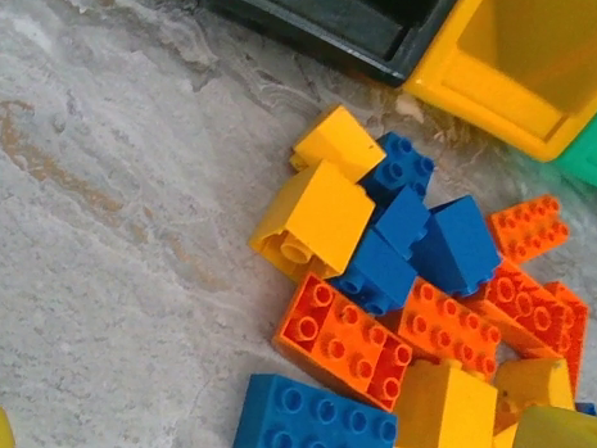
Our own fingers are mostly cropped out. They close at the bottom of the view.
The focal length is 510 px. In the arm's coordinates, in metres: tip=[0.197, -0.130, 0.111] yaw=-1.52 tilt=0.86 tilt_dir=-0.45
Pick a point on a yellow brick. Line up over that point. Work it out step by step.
Yellow brick: at (313, 225)
Where the gripper would land: (121, 413)
Error right in the image: about 0.063 m
Error up in the image: about 0.071 m
Image right, in the arm's axes = (cos(yaw), sin(yaw)) = (cos(-1.52), sin(-1.52)) = (0.051, -0.999)
Image up, in the arm's axes = (-sin(yaw), cos(yaw)) = (0.999, 0.051)
Move = error right * image right + error up * image up = 0.063 * (0.051, -0.999) + 0.071 * (0.999, 0.051) = (0.074, -0.059) m
Goal = tip + move = (0.197, -0.130) + (0.074, -0.059) = (0.271, -0.189) m
Distance to move = sqrt(0.074^2 + (-0.059)^2) = 0.095 m
Lined up to begin with (within 0.02 m)? 0.095 >= 0.02, so no
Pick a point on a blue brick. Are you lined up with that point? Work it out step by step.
Blue brick: at (307, 430)
Where the gripper would land: (121, 413)
Error right in the image: about 0.066 m
Error up in the image: about -0.006 m
Image right, in the arm's axes = (cos(yaw), sin(yaw)) = (cos(-1.52), sin(-1.52)) = (0.051, -0.999)
Image up, in the arm's axes = (-sin(yaw), cos(yaw)) = (0.999, 0.051)
Move = error right * image right + error up * image up = 0.066 * (0.051, -0.999) + (-0.006) * (0.999, 0.051) = (-0.003, -0.066) m
Goal = tip + move = (0.197, -0.130) + (-0.003, -0.066) = (0.194, -0.196) m
Distance to move = sqrt((-0.003)^2 + (-0.066)^2) = 0.066 m
Lined up (within 0.02 m)? 0.066 >= 0.02, so no
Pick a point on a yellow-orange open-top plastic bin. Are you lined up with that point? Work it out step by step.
Yellow-orange open-top plastic bin: at (536, 46)
Where the gripper would land: (121, 413)
Error right in the image: about 0.237 m
Error up in the image: about 0.219 m
Image right, in the arm's axes = (cos(yaw), sin(yaw)) = (cos(-1.52), sin(-1.52)) = (0.051, -0.999)
Image up, in the arm's axes = (-sin(yaw), cos(yaw)) = (0.999, 0.051)
Move = error right * image right + error up * image up = 0.237 * (0.051, -0.999) + 0.219 * (0.999, 0.051) = (0.231, -0.226) m
Goal = tip + move = (0.197, -0.130) + (0.231, -0.226) = (0.428, -0.356) m
Distance to move = sqrt(0.231^2 + (-0.226)^2) = 0.323 m
Lined up (within 0.02 m)? 0.323 >= 0.02, so no
